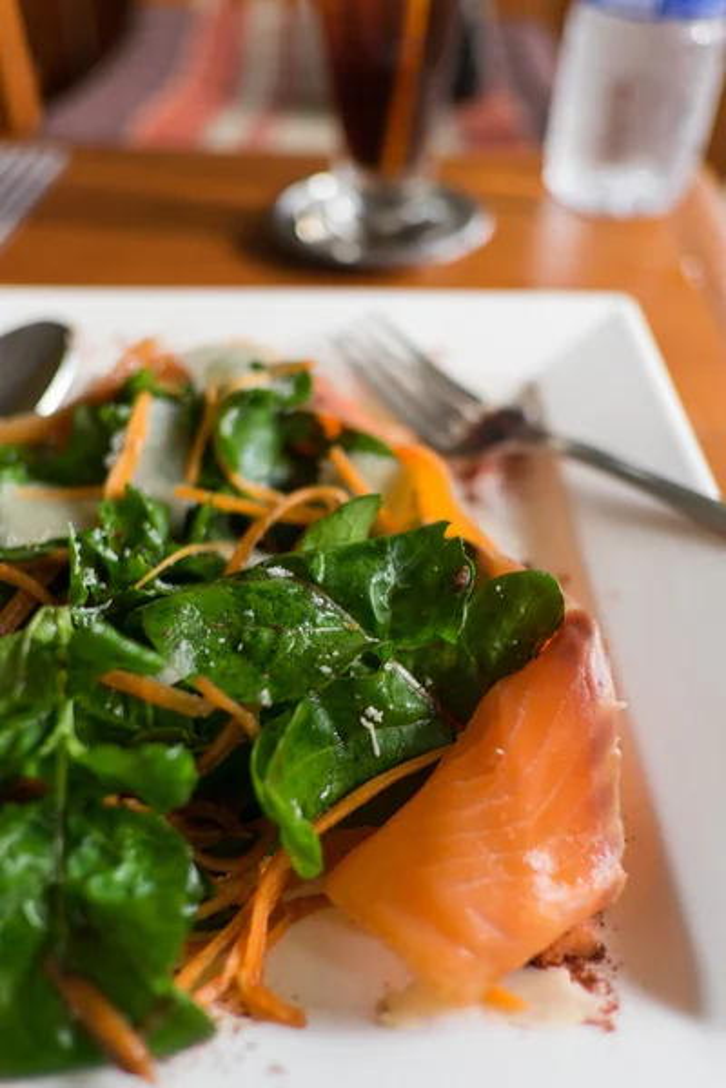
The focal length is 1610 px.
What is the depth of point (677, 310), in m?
0.529
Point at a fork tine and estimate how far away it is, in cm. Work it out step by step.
Pixel: (429, 365)
Endpoints: (374, 316), (480, 410)
Size in pixels = √((480 - 374)² + (410 - 316)²) = 142 px
Actual size ≈ 3.9 cm
Depth = focal length × actual size / size in pixels = 1610 × 3.9 / 142 = 44.2 cm
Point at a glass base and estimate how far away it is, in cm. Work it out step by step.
Pixel: (378, 222)
Endpoints: (274, 218), (492, 227)
Size in pixels = √((492 - 274)² + (227 - 218)²) = 218 px
Actual size ≈ 7.9 cm
Depth = focal length × actual size / size in pixels = 1610 × 7.9 / 218 = 58.3 cm
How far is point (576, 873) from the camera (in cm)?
29.8
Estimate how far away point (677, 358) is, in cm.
49.7
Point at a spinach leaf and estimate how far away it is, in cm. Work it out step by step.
Pixel: (253, 637)
Endpoints: (133, 621), (369, 646)
Size in pixels = √((369 - 133)² + (646 - 621)²) = 237 px
Actual size ≈ 4.6 cm
Depth = focal length × actual size / size in pixels = 1610 × 4.6 / 237 = 31.2 cm
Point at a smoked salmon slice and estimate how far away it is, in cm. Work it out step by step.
Pixel: (501, 827)
Endpoints: (414, 972), (607, 657)
Size in pixels = √((607 - 414)² + (972 - 657)²) = 369 px
Actual size ≈ 6.9 cm
Depth = focal length × actual size / size in pixels = 1610 × 6.9 / 369 = 30.1 cm
